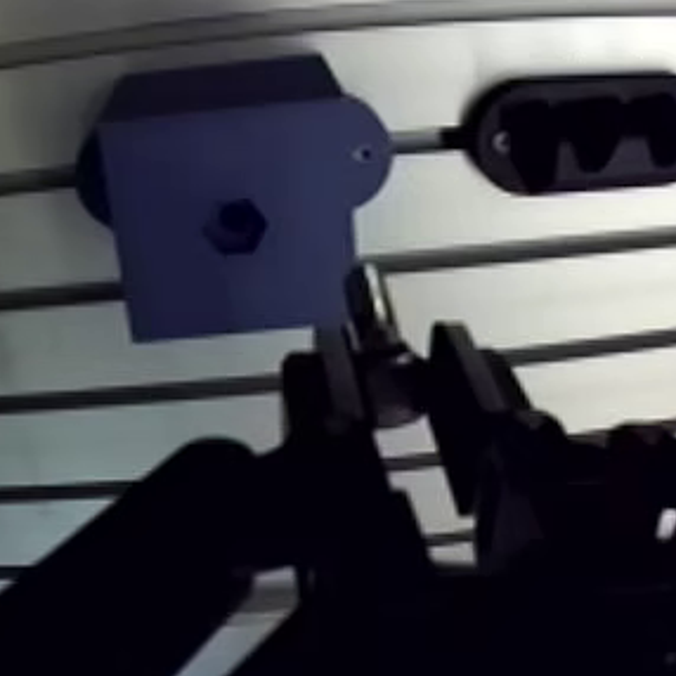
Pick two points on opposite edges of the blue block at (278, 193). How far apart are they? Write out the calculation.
Actual span: about 11.1 cm
Edges: (88, 210), (384, 185)
Span in pixels = sqrt((384 - 88)^2 + (210 - 185)^2) = 297 px
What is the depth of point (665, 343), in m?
0.379
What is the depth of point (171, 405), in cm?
38.9
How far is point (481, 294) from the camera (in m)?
0.367
